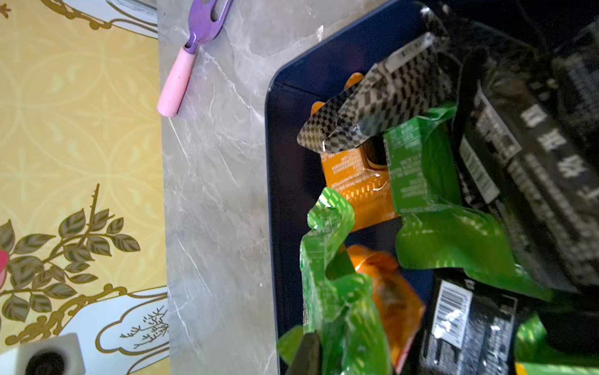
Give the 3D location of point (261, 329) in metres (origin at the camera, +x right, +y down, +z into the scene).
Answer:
(-0.036, 0.132, 0.274)

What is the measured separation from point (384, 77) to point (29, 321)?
22.33 inches

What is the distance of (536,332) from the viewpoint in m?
0.10

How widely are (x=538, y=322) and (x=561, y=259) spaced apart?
2.31 inches

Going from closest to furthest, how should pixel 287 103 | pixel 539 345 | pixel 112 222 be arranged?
pixel 539 345
pixel 287 103
pixel 112 222

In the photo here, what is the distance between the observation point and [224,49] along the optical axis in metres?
0.33

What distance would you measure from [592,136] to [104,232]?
597mm

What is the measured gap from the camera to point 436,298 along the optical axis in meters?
0.13

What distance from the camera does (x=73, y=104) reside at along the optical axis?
0.49 metres

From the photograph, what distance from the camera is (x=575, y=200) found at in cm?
6.0

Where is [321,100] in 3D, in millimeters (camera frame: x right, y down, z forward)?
(16, -53, 179)

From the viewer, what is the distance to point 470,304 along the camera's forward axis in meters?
0.12

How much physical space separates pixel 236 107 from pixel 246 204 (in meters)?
0.10

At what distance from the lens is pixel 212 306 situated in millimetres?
357

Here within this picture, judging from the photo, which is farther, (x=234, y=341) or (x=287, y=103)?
(x=234, y=341)

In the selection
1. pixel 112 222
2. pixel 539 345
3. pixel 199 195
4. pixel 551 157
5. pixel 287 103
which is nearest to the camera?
pixel 551 157

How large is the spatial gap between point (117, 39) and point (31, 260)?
0.36 m

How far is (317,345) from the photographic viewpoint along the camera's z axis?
0.08m

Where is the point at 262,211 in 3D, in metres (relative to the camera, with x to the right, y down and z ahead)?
(-0.035, 0.022, 0.274)

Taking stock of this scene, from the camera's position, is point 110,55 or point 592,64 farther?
point 110,55

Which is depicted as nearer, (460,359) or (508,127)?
(508,127)

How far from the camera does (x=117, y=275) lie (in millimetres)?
499

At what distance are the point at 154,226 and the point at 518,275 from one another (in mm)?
568
